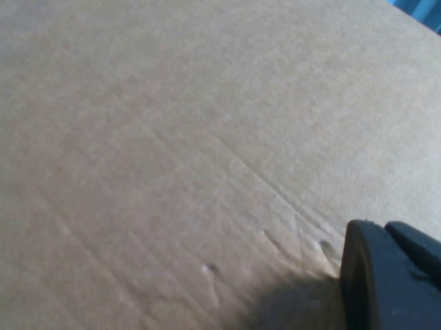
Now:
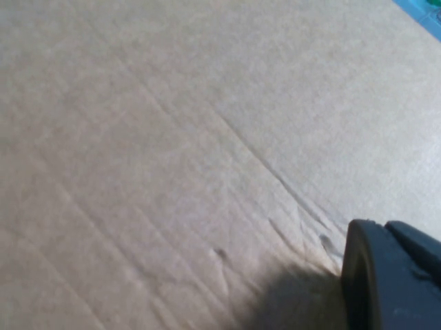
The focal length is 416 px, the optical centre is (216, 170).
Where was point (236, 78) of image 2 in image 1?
[230, 97]
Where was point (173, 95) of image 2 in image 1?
[168, 120]
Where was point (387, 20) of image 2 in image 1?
[388, 23]
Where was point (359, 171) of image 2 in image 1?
[360, 174]
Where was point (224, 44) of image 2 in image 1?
[218, 67]
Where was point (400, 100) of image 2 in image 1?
[404, 100]
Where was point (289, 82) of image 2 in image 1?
[285, 95]
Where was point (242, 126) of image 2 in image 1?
[237, 142]
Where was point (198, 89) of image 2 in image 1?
[192, 112]
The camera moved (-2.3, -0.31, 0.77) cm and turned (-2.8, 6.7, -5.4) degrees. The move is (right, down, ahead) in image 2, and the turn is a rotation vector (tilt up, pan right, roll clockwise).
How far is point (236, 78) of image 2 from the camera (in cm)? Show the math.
Match in image 1: (230, 97)
Lens distortion: small
Corrected for the turn = (230, 97) rotated by (2.8, -6.7, 5.4) degrees = (189, 75)
Shift in x = 189 − 236 = -47 px
Pixels from centre = 189 − 216 = -27 px
Depth = (focal length × move right − pixels from centre × move ahead) / shift = (416 × (-2.3) − (-27) × 0.77) / (-47) = (-956.8 − (-20.79)) / (-47) = -936.01 / (-47) = 19.9 cm
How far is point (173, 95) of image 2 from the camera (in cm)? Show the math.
Match in image 1: (168, 120)
Lens distortion: small
Corrected for the turn = (168, 120) rotated by (2.8, -6.7, 5.4) degrees = (123, 91)
Shift in x = 123 − 173 = -50 px
Pixels from centre = 123 − 216 = -93 px
Depth = (focal length × move right − pixels from centre × move ahead) / shift = (416 × (-2.3) − (-93) × 0.77) / (-50) = (-956.8 − (-71.61)) / (-50) = -885.19 / (-50) = 17.7 cm
